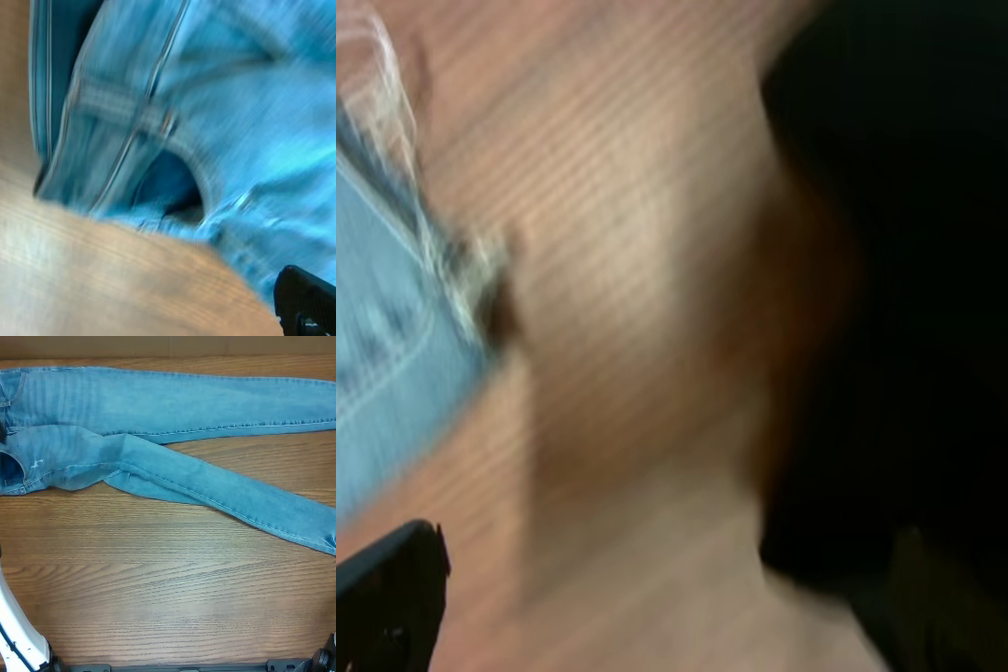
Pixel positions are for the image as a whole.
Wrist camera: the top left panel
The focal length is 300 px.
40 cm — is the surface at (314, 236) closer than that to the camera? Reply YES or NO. YES.
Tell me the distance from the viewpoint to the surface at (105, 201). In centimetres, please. It's about 21.5 cm away.
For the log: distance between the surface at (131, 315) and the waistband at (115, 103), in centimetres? It comes to 18.8 cm.
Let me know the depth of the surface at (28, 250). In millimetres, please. It's about 224 mm away.
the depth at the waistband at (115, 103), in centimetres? It's 19.2 cm away.
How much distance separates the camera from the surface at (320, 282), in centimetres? 8.3 cm, roughly.
